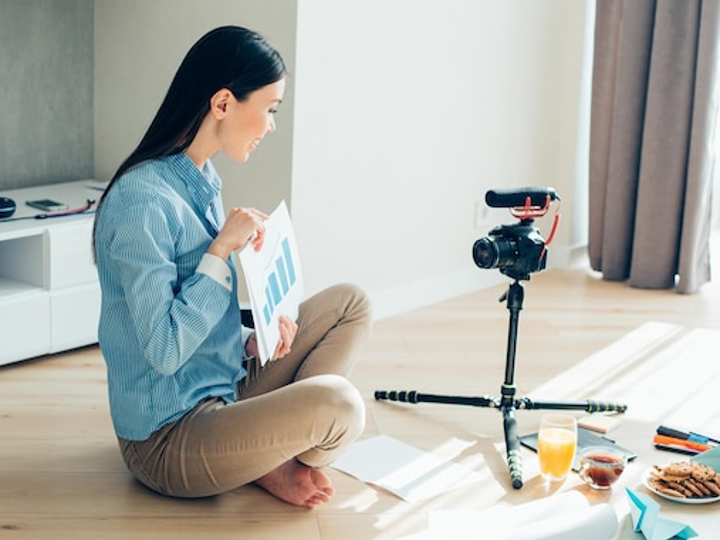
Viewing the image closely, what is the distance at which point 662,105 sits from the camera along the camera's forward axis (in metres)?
3.92

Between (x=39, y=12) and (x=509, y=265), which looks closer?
(x=509, y=265)

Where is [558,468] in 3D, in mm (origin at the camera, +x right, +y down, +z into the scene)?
(395, 393, 2402)

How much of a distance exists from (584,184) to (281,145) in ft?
4.87

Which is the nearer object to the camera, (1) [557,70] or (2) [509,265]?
(2) [509,265]

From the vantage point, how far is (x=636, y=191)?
4069 millimetres

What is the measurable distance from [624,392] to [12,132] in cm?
179

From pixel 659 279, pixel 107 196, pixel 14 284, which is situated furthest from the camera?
pixel 659 279

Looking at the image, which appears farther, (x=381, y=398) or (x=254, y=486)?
(x=381, y=398)

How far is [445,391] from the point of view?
2.93m

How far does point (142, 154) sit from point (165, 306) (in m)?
0.30

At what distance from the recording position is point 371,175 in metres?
3.46

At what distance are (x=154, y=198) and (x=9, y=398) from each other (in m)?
0.94

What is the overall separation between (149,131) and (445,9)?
1.63 meters

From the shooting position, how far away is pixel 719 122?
3973mm

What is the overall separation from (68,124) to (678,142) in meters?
1.93

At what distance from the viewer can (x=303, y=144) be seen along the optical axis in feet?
10.5

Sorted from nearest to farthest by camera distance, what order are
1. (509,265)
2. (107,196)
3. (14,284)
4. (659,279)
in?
(107,196) < (509,265) < (14,284) < (659,279)

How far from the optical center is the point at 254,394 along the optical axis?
2.43 metres

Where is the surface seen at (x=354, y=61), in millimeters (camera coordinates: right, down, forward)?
(-16, -572, 3309)

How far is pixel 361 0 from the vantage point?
3.29 m

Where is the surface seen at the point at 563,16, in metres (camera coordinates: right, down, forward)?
(0.69, -0.87, 4.12)

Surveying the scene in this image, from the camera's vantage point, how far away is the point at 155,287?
203cm
